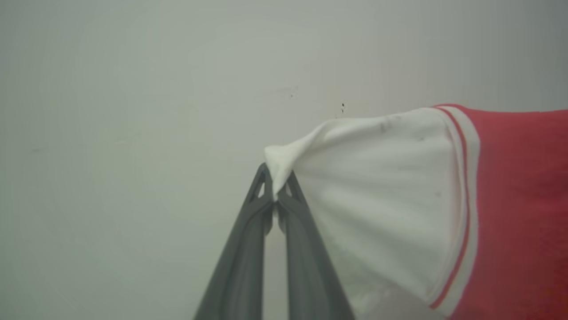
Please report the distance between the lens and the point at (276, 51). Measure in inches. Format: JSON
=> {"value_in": 16.3}
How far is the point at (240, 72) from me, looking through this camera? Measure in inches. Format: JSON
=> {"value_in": 15.8}
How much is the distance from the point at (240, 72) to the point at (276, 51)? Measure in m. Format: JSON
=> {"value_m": 0.081}
